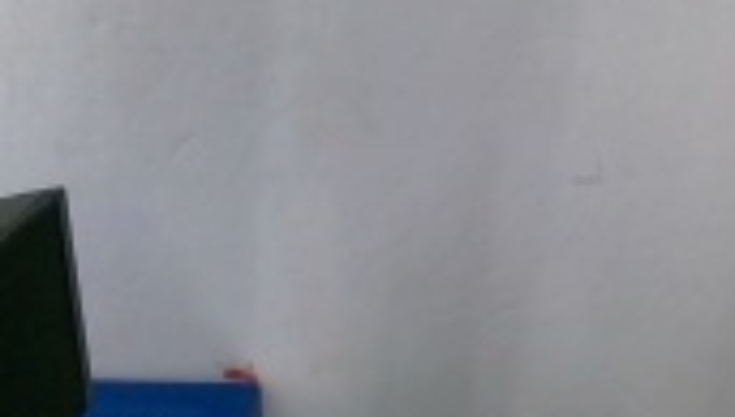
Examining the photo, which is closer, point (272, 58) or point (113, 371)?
point (272, 58)

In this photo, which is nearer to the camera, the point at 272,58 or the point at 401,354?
the point at 272,58

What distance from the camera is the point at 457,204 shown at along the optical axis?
0.759 ft

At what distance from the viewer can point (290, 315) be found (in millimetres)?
243

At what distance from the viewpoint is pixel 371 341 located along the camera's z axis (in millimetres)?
243

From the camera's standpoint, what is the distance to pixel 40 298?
0.095 meters

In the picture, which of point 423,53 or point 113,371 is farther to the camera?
point 113,371

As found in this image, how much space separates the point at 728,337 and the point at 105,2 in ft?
0.577

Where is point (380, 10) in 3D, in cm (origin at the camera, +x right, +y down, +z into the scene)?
(0.3, -4.6, 21.9)

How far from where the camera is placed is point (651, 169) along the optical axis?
226 mm

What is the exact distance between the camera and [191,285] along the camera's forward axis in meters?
0.242

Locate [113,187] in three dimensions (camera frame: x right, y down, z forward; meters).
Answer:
(-0.062, -0.005, 0.235)

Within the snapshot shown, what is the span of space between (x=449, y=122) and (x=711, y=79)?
6.4 cm

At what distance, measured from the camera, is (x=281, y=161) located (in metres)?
0.231

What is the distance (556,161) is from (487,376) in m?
0.060

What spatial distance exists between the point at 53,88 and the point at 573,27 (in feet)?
0.410

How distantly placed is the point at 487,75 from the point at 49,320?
0.478 ft

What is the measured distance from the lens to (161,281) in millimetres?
242

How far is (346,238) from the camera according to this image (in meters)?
0.236

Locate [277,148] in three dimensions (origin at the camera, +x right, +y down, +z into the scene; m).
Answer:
(-0.022, -0.015, 0.230)

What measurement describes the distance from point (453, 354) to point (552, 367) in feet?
0.086
